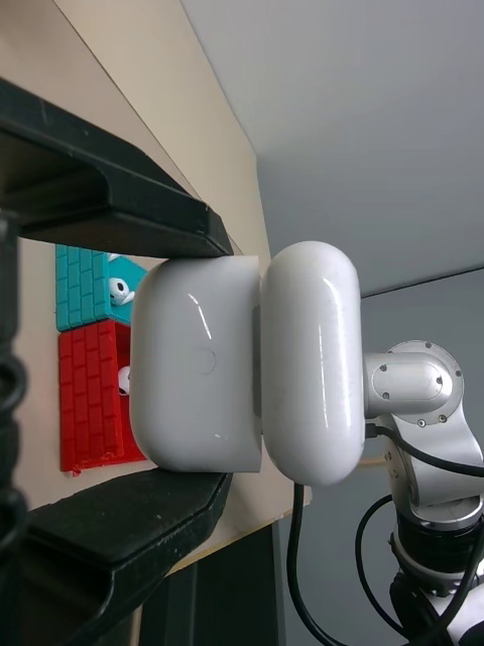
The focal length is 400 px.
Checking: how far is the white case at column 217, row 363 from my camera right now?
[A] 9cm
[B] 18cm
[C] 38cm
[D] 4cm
A

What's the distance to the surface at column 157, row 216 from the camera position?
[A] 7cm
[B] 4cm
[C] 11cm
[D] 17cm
A

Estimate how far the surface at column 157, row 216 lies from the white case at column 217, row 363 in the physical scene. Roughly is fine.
4cm

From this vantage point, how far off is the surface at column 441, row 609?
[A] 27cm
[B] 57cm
A

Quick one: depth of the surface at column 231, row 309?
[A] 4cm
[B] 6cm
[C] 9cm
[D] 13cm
C

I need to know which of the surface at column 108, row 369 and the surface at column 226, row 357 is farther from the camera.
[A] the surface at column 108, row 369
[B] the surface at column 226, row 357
A

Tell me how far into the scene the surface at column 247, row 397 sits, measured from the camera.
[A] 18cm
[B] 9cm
B

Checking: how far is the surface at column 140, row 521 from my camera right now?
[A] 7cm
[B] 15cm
A

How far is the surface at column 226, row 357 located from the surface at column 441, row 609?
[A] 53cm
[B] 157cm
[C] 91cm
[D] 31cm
D

